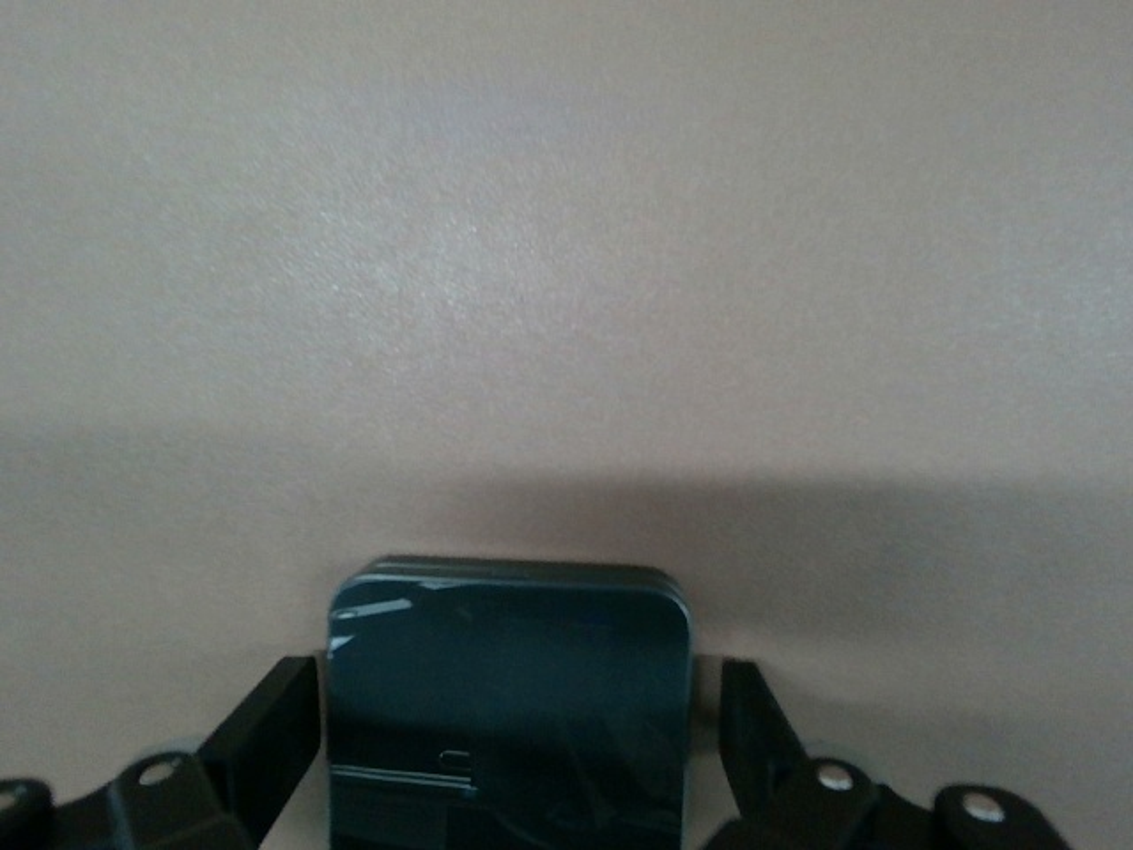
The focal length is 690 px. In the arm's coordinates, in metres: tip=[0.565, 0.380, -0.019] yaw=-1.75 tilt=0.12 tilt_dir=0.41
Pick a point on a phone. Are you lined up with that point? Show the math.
Phone: at (508, 698)
Spot straight below the gripper: (525, 677)
Error right in the image: about 0.000 m
Error up in the image: about 0.005 m (measured parallel to the ground, though from here the point appears below the landing spot)
Image right, in the arm's axes = (cos(yaw), sin(yaw)) = (cos(-1.75), sin(-1.75)) = (-0.178, -0.984)
Image up, in the arm's axes = (-sin(yaw), cos(yaw)) = (0.984, -0.178)
Move = error right * image right + error up * image up = 0.000 * (-0.178, -0.984) + 0.005 * (0.984, -0.178) = (0.005, -0.001) m
Goal = tip + move = (0.565, 0.380) + (0.005, -0.001) = (0.570, 0.379) m
Length of the move = sqrt(0.005^2 + (-0.001)^2) = 0.005 m
Lined up (within 0.02 m)? 0.005 < 0.02, so yes
